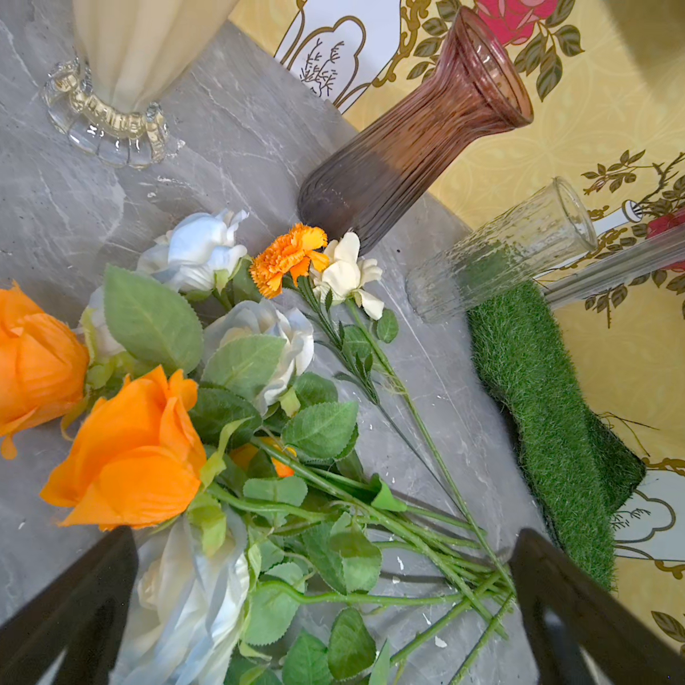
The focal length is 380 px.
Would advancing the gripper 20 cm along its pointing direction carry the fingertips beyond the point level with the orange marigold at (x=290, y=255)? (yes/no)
no
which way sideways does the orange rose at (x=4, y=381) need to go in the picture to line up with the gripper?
right
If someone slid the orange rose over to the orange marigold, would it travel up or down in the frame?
up
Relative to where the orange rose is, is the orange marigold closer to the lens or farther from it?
farther
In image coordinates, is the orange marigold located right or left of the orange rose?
right
